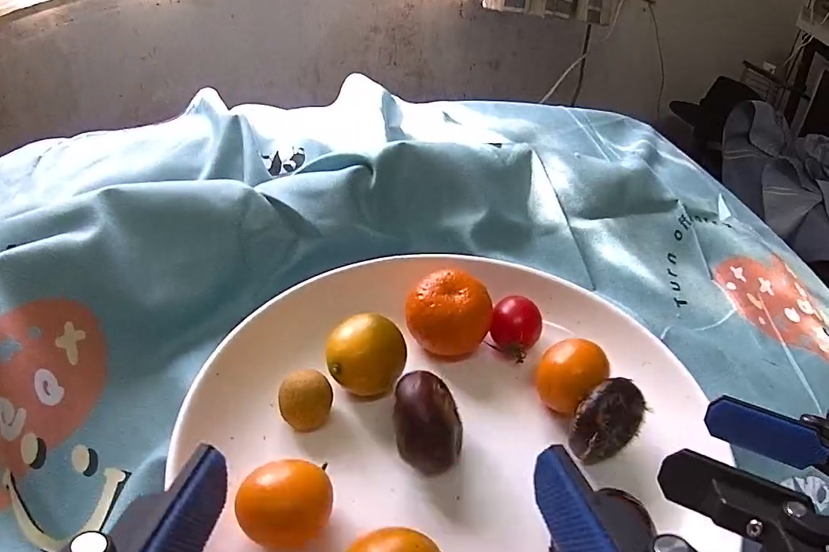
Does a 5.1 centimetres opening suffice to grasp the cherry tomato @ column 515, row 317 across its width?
Yes
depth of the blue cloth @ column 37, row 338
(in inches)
7.8 inches
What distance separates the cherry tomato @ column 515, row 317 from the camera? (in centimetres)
24.9 centimetres
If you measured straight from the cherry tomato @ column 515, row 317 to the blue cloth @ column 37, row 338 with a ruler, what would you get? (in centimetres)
25.0 centimetres
